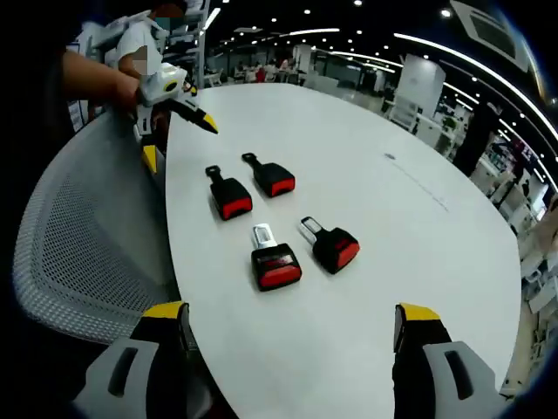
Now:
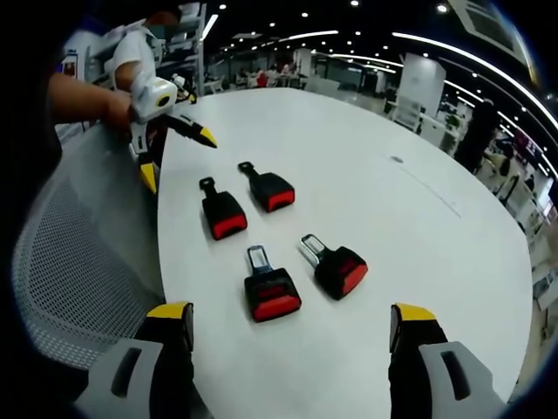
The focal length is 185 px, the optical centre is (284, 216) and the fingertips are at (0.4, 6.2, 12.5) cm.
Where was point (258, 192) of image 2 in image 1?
[261, 179]
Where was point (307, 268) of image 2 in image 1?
[306, 245]
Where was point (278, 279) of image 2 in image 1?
[281, 253]
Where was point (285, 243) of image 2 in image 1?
[286, 224]
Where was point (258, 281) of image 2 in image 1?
[263, 254]
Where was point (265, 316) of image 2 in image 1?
[269, 284]
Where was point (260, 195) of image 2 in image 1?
[263, 182]
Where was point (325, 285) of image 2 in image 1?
[322, 261]
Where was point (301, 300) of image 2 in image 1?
[301, 271]
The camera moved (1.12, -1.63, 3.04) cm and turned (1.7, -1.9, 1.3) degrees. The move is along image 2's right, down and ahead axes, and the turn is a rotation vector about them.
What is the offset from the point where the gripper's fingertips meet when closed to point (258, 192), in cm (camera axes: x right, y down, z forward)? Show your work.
Same point in image 1: (261, 179)
Lens distortion: too large to triangulate
Depth ~ 28.2 cm
Right of the camera = (x - centre x) * depth / focal length = (258 - 284) * 28.2 / 185 = -4.0 cm
Down from the camera = (y - centre y) * depth / focal length = (192 - 216) * 28.2 / 185 = -3.7 cm
Offset = (right, down, depth) - fingertips = (-4.0, -3.7, 28.2) - (0.4, 6.2, 12.5) = (-4.4, -9.9, 15.7) cm
If I closed now, would that point be between the fingertips? no
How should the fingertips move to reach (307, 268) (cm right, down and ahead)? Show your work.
Same point in image 1: (306, 245)
Lens distortion: too large to triangulate
Depth ~ 22.1 cm
Right of the camera ~ 2.9 cm
Down from the camera ~ 6.4 cm
Offset = (right, down, depth) - fingertips = (2.9, 6.4, 22.1) - (0.4, 6.2, 12.5) = (2.5, 0.2, 9.6) cm
If I closed now, would that point be between the fingertips? no
